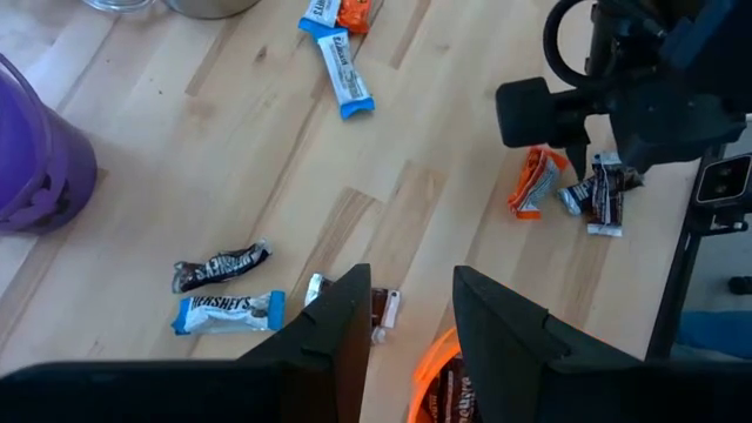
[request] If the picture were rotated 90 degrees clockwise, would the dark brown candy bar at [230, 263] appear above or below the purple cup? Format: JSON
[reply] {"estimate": "below"}
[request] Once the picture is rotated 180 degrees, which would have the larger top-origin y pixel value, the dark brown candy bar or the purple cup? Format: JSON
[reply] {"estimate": "the purple cup"}
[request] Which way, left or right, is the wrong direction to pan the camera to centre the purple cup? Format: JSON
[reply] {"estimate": "right"}
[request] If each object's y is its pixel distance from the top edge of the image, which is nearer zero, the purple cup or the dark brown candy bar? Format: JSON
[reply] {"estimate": "the purple cup"}
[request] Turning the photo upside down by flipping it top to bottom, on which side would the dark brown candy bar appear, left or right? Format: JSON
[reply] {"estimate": "left"}
